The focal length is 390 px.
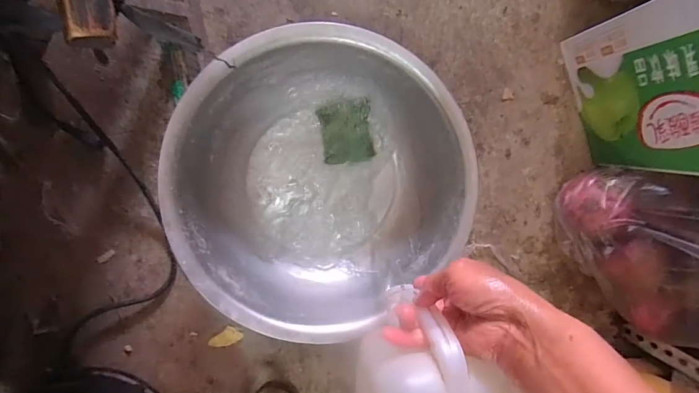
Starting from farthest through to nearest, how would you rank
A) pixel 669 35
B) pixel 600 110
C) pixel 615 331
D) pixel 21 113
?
1. pixel 615 331
2. pixel 600 110
3. pixel 21 113
4. pixel 669 35

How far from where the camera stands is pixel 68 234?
552mm

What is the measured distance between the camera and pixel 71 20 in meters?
0.245

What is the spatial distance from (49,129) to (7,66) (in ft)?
0.293

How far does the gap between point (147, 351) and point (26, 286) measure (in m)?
0.189

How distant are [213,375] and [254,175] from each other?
32.2 centimetres

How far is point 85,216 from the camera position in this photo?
552 mm

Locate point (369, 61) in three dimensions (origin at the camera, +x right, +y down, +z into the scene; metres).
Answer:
(0.026, -0.174, 0.496)

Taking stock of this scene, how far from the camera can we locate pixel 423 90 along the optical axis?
0.486 meters

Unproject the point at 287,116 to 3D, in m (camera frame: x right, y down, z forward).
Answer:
(-0.090, -0.117, 0.565)

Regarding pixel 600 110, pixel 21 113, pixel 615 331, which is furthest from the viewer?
pixel 615 331

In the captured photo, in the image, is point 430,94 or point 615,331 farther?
point 615,331

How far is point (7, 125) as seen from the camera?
51.7 cm

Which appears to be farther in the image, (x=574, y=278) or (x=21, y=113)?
(x=574, y=278)

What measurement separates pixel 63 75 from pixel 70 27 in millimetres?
355

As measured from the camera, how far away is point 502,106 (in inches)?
24.02

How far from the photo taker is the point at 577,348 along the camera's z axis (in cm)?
23.1

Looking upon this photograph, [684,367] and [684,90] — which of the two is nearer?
[684,90]

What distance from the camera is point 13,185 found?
1.735ft

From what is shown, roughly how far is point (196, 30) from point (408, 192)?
378 mm

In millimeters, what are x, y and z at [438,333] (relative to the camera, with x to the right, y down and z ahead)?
(67, 104, 292)

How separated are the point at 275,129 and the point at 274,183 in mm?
79

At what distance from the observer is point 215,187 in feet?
1.756
